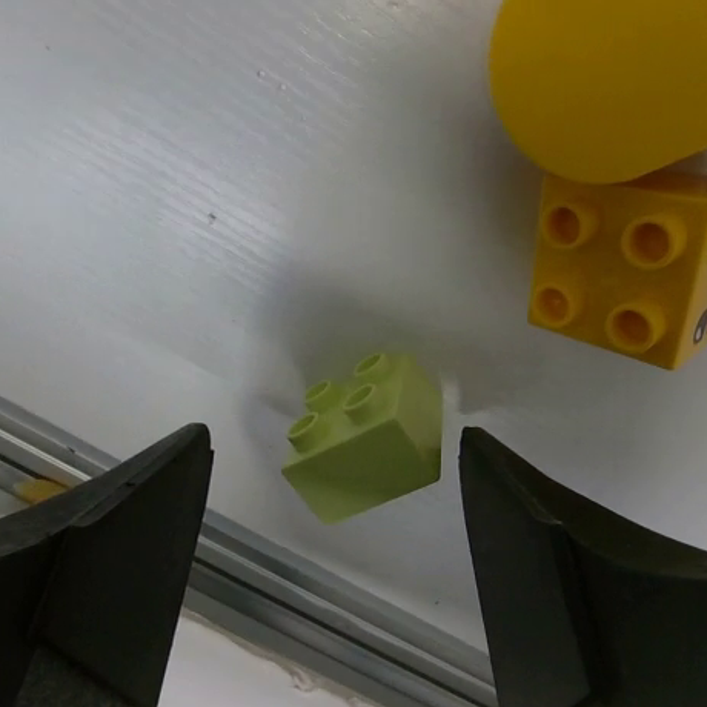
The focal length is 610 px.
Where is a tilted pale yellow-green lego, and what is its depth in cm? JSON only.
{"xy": [366, 432], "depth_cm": 12.7}
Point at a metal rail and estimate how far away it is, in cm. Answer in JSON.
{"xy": [312, 612], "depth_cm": 20.3}
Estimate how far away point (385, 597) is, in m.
0.195
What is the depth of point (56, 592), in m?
0.074
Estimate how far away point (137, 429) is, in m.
0.178
